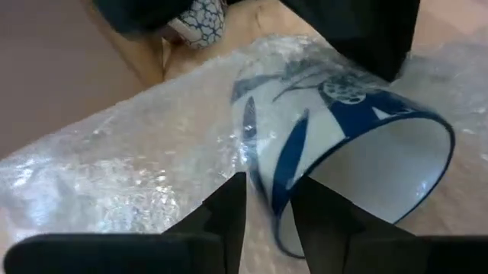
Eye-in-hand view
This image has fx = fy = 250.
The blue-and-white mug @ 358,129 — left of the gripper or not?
nope
